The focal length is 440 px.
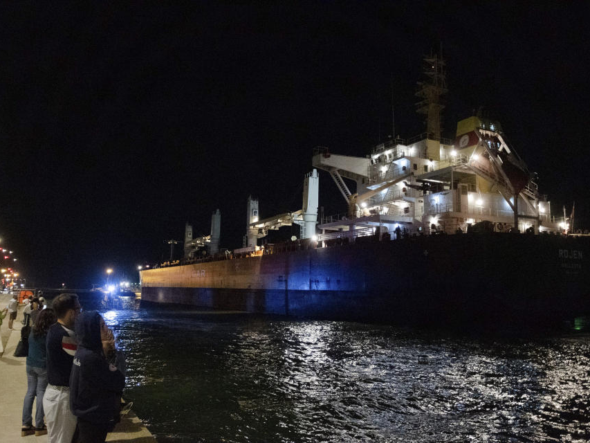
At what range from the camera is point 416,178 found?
2798 cm

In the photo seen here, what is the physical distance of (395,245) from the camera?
79.2 feet

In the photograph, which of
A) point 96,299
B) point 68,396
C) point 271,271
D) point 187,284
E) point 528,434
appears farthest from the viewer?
point 96,299

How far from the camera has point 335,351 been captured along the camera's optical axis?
14424mm

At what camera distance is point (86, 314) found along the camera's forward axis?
288 centimetres

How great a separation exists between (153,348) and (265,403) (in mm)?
8168

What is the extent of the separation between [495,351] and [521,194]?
51.7ft

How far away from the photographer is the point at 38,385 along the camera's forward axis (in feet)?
15.2

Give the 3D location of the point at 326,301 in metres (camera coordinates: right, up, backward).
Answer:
(1.92, -4.96, -27.64)

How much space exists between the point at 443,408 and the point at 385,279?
657 inches

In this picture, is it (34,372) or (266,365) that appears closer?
(34,372)

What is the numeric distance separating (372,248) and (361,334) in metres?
7.41

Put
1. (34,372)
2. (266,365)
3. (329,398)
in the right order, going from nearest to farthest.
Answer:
1. (34,372)
2. (329,398)
3. (266,365)

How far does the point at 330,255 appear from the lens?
28371 mm

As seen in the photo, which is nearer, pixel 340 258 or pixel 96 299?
pixel 340 258

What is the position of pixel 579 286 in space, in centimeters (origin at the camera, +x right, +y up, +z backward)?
(1369, -315, -2175)

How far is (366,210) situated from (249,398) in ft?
83.7

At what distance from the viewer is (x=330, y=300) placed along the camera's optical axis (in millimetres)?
27275

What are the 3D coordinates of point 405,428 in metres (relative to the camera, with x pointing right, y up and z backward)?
(1.66, -3.12, -6.73)

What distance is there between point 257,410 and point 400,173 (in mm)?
25218

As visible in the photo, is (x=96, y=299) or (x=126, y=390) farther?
(x=96, y=299)

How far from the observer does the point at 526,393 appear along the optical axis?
8958 millimetres

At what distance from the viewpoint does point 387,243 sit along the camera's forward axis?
2464cm
